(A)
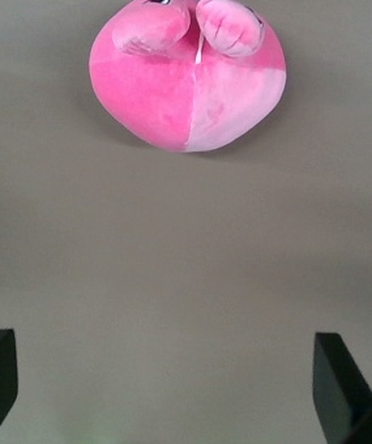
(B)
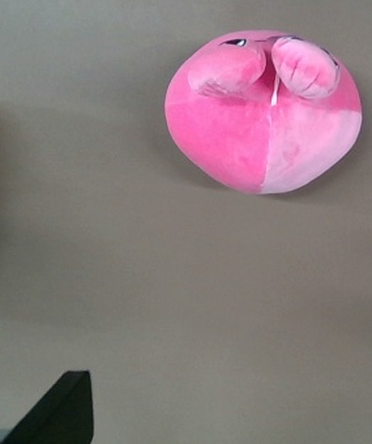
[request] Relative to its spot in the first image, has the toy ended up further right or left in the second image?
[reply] Right.
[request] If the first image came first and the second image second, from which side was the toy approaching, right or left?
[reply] Left.
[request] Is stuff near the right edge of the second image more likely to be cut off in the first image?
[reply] No.
